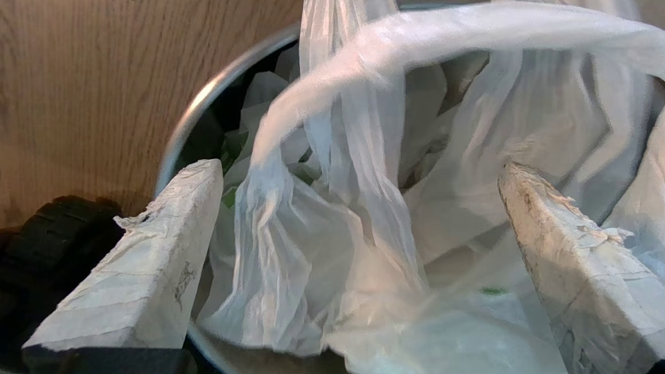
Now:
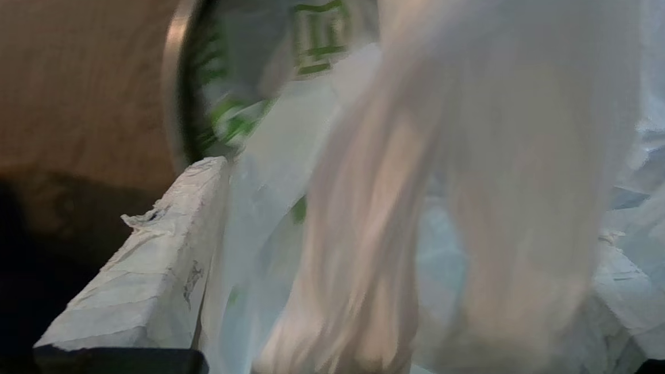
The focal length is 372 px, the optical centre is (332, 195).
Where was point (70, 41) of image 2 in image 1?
[187, 82]
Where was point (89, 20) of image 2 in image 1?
[205, 64]
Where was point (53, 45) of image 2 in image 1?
[173, 86]
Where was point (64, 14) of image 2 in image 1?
[185, 59]
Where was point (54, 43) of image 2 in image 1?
[174, 84]
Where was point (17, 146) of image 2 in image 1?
[135, 171]
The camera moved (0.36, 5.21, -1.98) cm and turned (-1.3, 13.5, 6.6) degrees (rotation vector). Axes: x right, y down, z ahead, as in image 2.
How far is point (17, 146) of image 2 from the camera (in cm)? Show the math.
Match in image 1: (135, 171)
Lens distortion: small
With the camera's turn undone = (135, 171) rotated by (1.3, -13.5, -6.6) degrees = (1, 190)
Parallax in y = 190 - 146 = 44 px
Pixels from centre = 190 - 195 = -5 px
Depth = (focal length * move down - pixels from centre * move ahead) / parallax = (372 * 5.21 - (-5) * (-1.98)) / 44 = (1938.12 - 9.9) / 44 = 1928.22 / 44 = 43.8 cm
